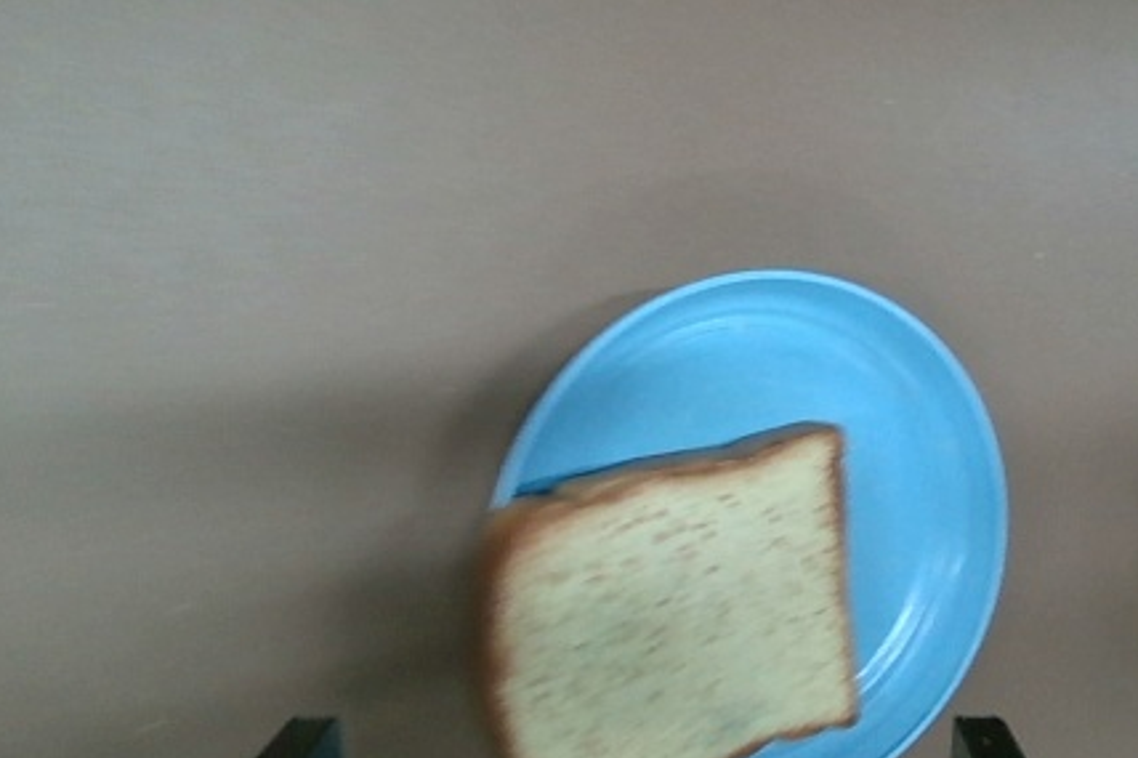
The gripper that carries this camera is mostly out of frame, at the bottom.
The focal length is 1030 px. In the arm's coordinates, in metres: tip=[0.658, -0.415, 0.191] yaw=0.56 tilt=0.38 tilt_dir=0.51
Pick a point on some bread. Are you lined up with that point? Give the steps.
Bread: at (663, 591)
Going straight down, the gripper lands at: (465, 481)
Offset right in the picture ≈ 0.056 m
Offset up in the picture ≈ -0.034 m
Picture right, in the arm's axes = (cos(yaw), sin(yaw)) = (cos(0.56), sin(0.56)) = (0.847, 0.531)
Picture up, in the arm's axes = (-sin(yaw), cos(yaw)) = (-0.531, 0.847)
Move = offset right × picture right + offset up × picture up = 0.056 × (0.847, 0.531) + (-0.034) × (-0.531, 0.847) = (0.065, 0.001) m
Goal = tip + move = (0.658, -0.415) + (0.065, 0.001) = (0.723, -0.414) m
Distance to move = √(0.065² + 0.001²) = 0.065 m
Lined up (within 0.02 m)? 0.065 ≥ 0.02, so no
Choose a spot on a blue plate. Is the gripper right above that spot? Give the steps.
Blue plate: at (727, 357)
Going straight down, the gripper lands at: (465, 481)
Offset right in the picture ≈ 0.094 m
Offset up in the picture ≈ 0.037 m
Picture right, in the arm's axes = (cos(yaw), sin(yaw)) = (cos(0.56), sin(0.56)) = (0.847, 0.531)
Picture up, in the arm's axes = (-sin(yaw), cos(yaw)) = (-0.531, 0.847)
Move = offset right × picture right + offset up × picture up = 0.094 × (0.847, 0.531) + 0.037 × (-0.531, 0.847) = (0.060, 0.081) m
Goal = tip + move = (0.658, -0.415) + (0.060, 0.081) = (0.718, -0.334) m
Distance to move = √(0.060² + 0.081²) = 0.101 m
Lined up (within 0.02 m)? 0.101 ≥ 0.02, so no
